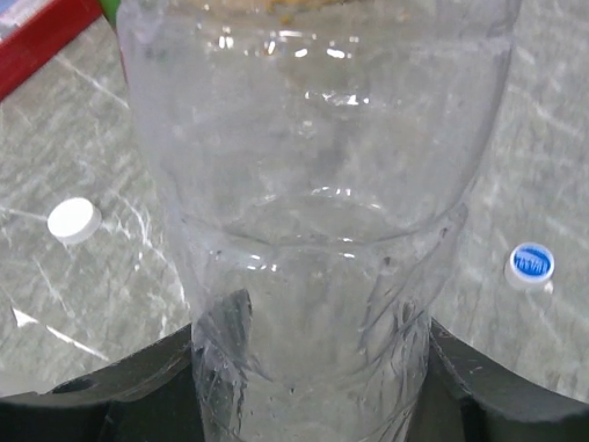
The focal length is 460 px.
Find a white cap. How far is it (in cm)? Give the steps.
Position in the image: (73, 221)
Edges: (57, 237), (91, 203)
Size in pixels = √((91 - 57)² + (237 - 203)²) = 48 px
True size ≈ 3.8 cm
Distance from the camera = focal length × true size / size in pixels = 460 × 3.8 / 48 = 36.4 cm
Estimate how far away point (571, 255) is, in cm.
32.3
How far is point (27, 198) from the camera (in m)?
0.404
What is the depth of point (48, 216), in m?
0.391
